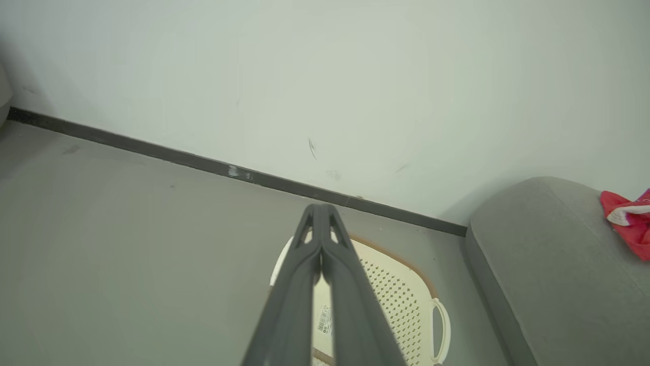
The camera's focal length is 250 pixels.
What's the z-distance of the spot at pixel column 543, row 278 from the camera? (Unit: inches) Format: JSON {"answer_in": 19.2}
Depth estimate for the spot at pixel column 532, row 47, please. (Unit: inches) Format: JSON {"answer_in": 18.6}
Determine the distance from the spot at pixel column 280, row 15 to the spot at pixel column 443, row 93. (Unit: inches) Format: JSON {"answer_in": 14.7}
